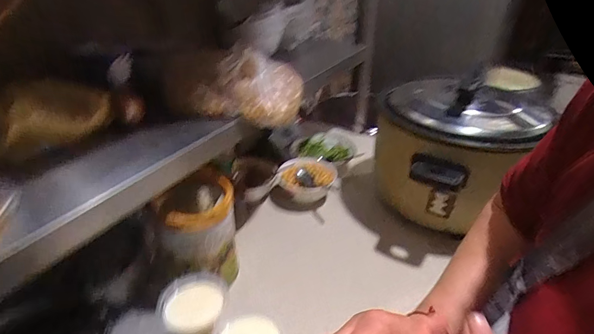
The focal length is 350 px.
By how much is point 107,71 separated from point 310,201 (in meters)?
0.489

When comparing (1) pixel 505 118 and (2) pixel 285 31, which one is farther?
(2) pixel 285 31

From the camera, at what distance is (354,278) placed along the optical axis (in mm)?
706

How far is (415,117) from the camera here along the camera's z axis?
741 mm

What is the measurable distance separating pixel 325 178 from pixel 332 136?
24.4cm

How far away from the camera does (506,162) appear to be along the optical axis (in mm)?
622

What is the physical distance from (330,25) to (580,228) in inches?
56.84

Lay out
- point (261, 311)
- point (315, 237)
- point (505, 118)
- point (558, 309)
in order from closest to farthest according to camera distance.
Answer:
point (558, 309) < point (505, 118) < point (261, 311) < point (315, 237)

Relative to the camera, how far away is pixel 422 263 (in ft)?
2.246

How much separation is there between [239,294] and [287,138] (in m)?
0.439

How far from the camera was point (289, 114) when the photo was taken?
0.638 metres

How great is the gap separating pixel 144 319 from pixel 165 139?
0.974 feet

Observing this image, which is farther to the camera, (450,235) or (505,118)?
(450,235)

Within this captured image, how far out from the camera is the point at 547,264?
0.222 meters

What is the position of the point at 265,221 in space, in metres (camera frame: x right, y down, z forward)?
(-0.071, 0.124, 0.798)

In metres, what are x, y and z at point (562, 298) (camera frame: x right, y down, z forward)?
(0.158, 0.078, 0.208)

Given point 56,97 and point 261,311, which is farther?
point 261,311

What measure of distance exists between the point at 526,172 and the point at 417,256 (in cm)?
39.3

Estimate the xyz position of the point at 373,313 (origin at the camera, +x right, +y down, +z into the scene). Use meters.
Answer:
(0.064, 0.122, 0.291)

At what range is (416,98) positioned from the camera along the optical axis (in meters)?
0.776

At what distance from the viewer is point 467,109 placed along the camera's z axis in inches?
26.63

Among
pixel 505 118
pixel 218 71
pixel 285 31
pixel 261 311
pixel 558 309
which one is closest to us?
pixel 558 309

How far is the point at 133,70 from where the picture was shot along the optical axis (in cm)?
62.1
